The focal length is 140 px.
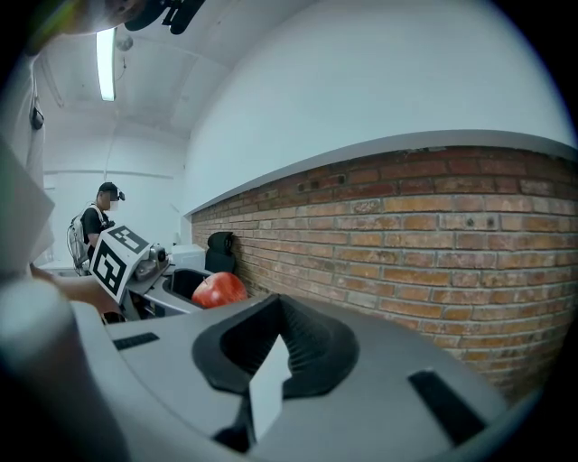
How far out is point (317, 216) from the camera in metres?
0.56

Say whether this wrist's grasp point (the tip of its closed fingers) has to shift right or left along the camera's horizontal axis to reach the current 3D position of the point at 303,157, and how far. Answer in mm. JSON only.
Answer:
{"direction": "right", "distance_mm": 60}

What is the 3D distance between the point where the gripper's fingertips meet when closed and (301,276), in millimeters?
535

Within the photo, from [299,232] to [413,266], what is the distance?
457mm

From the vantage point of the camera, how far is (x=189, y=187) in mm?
1503

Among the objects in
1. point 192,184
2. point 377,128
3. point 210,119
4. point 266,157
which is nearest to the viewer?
point 377,128

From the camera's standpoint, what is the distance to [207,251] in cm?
107.3

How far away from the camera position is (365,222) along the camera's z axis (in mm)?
436

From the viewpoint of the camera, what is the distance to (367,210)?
432 mm

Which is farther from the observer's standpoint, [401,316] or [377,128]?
[401,316]

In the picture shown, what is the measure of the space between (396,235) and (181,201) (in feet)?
8.49

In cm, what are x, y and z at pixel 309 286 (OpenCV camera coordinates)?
(9.5, 25.6, 58.2)

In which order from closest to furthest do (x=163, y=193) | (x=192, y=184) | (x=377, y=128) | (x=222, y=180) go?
(x=377, y=128)
(x=222, y=180)
(x=192, y=184)
(x=163, y=193)

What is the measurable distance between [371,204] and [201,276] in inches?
20.23

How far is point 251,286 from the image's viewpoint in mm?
863

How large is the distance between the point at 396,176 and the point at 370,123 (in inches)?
7.50

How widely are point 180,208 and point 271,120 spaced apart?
2.12 meters

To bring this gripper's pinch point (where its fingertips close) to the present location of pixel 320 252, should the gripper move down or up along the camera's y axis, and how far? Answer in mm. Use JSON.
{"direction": "down", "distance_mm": 41}

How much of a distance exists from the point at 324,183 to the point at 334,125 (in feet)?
0.74

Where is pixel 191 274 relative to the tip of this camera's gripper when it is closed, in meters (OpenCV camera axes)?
(-0.160, 0.025, 0.094)

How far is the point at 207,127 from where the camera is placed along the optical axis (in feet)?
3.80

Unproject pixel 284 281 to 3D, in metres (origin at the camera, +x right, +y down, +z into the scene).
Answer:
(-0.021, 0.267, 0.679)

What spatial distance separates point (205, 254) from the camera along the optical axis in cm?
108.8

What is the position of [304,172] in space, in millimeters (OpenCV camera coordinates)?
(75, -256, 586)

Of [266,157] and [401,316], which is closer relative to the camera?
[401,316]

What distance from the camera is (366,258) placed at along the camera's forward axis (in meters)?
0.43

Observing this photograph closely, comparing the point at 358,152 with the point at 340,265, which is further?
the point at 340,265
